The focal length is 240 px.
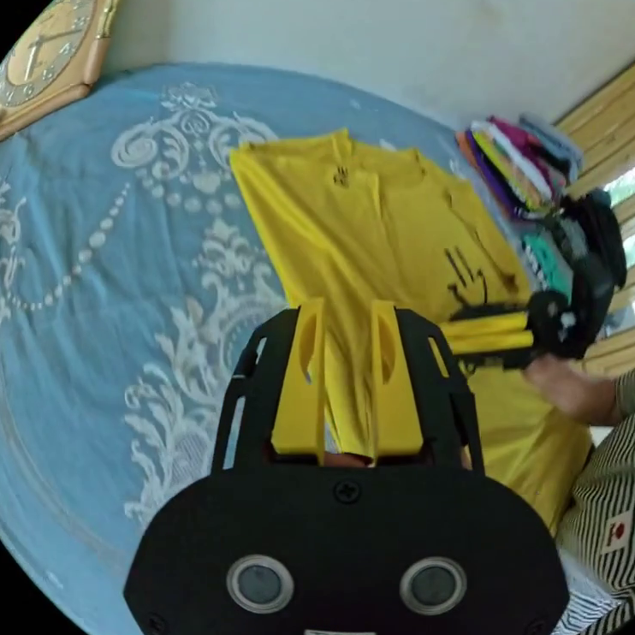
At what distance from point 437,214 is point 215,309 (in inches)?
22.30

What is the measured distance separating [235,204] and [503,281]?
0.717 meters

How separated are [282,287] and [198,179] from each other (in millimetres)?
234

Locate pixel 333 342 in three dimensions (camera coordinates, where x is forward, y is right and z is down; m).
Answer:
(0.298, 0.019, 0.031)

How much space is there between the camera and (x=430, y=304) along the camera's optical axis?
41.9 cm

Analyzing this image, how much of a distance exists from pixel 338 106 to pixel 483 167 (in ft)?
2.465

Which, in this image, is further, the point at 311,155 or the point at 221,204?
the point at 311,155

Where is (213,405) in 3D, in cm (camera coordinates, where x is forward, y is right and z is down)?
(25.1, -11.9, 9.8)

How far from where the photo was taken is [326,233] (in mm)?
360

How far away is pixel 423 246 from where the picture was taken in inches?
18.29

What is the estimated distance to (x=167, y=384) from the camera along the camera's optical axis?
24.0cm

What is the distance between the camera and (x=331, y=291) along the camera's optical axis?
332 millimetres

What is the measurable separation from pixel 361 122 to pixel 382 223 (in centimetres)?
41.8

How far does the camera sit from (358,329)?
1.048ft

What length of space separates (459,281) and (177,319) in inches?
21.16

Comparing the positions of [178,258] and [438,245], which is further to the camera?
[438,245]

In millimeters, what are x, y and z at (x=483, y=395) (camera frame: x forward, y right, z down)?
(399, 331, 164)

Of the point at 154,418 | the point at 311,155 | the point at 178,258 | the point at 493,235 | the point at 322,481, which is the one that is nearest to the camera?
the point at 322,481

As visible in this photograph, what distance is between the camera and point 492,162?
753mm

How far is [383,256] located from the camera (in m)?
0.404

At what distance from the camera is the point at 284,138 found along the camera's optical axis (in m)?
0.426

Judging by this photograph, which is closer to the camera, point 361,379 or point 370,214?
point 361,379

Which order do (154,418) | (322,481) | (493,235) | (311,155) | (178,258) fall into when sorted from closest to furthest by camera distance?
1. (322,481)
2. (154,418)
3. (178,258)
4. (311,155)
5. (493,235)
